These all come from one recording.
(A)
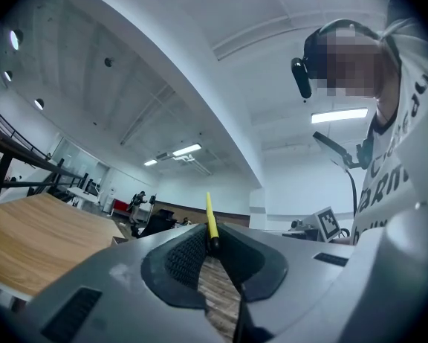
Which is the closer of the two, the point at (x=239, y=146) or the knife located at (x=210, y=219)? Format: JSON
{"value": "knife located at (x=210, y=219)"}
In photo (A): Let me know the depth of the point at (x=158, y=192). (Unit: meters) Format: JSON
{"value_m": 5.66}
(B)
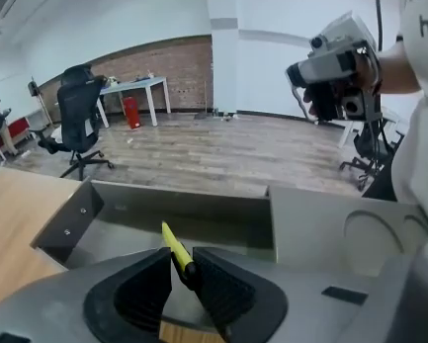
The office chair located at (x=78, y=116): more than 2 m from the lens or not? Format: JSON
{"value": false}
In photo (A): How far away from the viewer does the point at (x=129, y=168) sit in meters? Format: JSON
{"value_m": 4.91}
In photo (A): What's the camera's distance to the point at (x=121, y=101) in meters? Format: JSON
{"value_m": 2.55}
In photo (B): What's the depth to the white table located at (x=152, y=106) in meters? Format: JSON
{"value_m": 2.19}
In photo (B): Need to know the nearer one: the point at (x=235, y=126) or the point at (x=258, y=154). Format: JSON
{"value": "point at (x=258, y=154)"}
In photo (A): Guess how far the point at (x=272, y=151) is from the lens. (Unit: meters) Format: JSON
{"value_m": 3.08}
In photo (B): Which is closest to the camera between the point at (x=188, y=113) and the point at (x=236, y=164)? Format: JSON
{"value": "point at (x=236, y=164)"}
